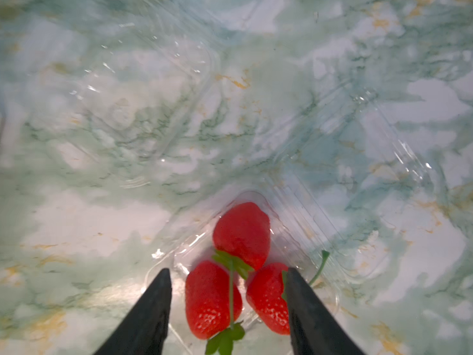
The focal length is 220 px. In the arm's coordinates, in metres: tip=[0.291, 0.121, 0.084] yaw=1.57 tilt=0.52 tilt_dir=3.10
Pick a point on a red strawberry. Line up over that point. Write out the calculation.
Red strawberry: at (207, 301)
Going straight down, the gripper lands at: (219, 244)
Offset right in the image: about -0.008 m
Offset up in the image: about -0.033 m
Image right, in the arm's axes = (cos(yaw), sin(yaw)) = (cos(1.57), sin(1.57)) = (0.001, 1.000)
Image up, in the arm's axes = (-sin(yaw), cos(yaw)) = (-1.000, 0.001)
Move = offset right * image right + offset up * image up = -0.008 * (0.001, 1.000) + (-0.033) * (-1.000, 0.001) = (0.033, -0.008) m
New position = tip + move = (0.291, 0.121) + (0.033, -0.008) = (0.324, 0.113) m
Length of the move = sqrt(0.033^2 + (-0.008)^2) = 0.034 m
Already lined up (within 0.02 m)? 0.034 >= 0.02, so no
